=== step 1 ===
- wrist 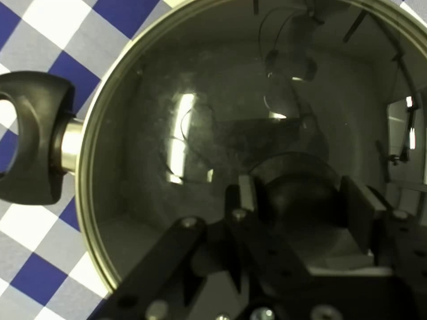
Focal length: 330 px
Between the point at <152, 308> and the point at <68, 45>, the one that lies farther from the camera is the point at <68, 45>.
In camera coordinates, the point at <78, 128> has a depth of twenty-one centimetres.
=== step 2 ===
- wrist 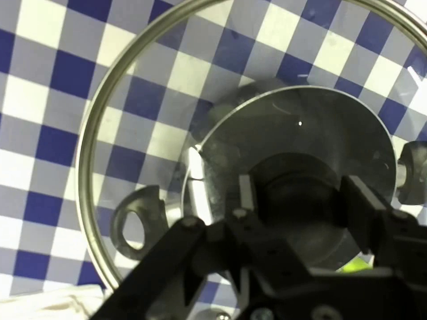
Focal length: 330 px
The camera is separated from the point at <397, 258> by nine centimetres.
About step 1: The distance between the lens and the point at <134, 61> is nineteen centimetres.
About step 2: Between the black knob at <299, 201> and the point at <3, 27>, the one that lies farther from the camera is the point at <3, 27>.
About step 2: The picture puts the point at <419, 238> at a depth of ten centimetres.
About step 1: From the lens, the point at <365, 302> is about eight centimetres away.
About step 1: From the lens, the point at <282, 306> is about eight centimetres away.
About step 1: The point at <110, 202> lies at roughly twenty-two centimetres from the camera.
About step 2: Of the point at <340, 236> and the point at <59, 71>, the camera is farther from the point at <59, 71>.
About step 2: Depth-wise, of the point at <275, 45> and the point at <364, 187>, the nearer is the point at <364, 187>.
